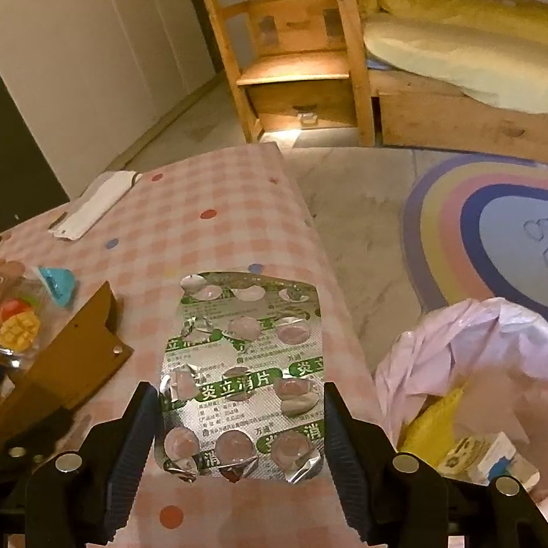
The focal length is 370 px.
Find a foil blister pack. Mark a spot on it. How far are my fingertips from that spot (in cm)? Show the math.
Where the fingertips would meet: pixel (239, 402), depth ≈ 12.9 cm
Foil blister pack: pixel (242, 368), depth ≈ 11.5 cm
Ahead = object depth - fingertip depth = 11.5 - 12.9 = -1.4 cm
Right of the fingertips ≈ 0.1 cm
Down from the fingertips ≈ -1.5 cm
Distance = √(ahead² + right² + down²) = √((-1.4)² + 0.1² + (-1.5)²) = 2.1 cm
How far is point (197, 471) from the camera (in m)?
0.11
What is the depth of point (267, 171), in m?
0.38
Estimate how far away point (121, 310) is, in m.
0.27
